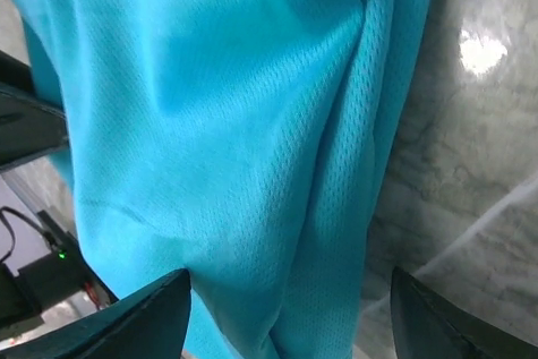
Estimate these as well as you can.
finger-to-fabric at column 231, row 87 gap (centimetres): 6.5
